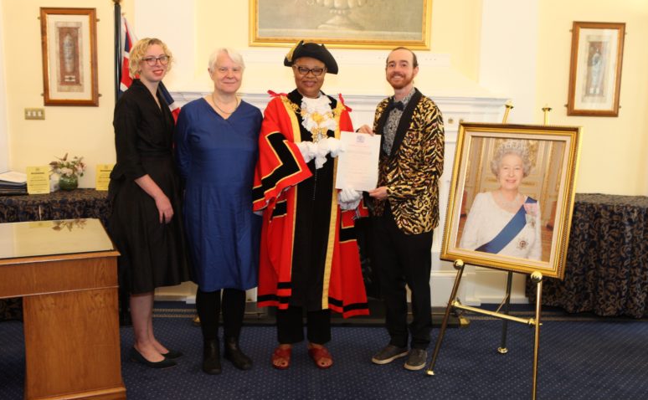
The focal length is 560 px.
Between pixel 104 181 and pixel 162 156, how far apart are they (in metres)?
1.41

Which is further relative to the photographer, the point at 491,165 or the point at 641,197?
the point at 641,197

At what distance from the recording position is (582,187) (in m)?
4.36

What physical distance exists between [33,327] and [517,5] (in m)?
3.62

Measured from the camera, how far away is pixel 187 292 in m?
4.15

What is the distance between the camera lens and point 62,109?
412cm

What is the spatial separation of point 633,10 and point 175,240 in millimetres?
3677

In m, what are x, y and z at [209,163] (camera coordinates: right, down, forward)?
(-0.54, -0.17, 2.68)

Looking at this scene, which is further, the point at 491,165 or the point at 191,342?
the point at 191,342

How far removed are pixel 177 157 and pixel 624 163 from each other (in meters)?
3.41

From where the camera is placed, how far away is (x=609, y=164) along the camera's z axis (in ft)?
14.2

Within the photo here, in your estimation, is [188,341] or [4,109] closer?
[188,341]

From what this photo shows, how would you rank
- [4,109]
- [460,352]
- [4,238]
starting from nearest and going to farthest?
[4,238]
[460,352]
[4,109]

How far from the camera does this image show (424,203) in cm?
283

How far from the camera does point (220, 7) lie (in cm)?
408

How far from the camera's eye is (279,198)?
2.79 meters

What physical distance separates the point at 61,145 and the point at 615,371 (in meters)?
3.91

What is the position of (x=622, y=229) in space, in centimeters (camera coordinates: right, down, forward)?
(200, 20, 377)

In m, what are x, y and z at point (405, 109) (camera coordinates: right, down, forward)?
(0.41, -0.45, 2.80)

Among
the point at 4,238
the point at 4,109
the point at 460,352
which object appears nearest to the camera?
the point at 4,238

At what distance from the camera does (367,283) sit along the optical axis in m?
3.40

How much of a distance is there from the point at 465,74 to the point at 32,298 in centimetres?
319

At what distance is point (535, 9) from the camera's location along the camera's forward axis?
4.01 meters
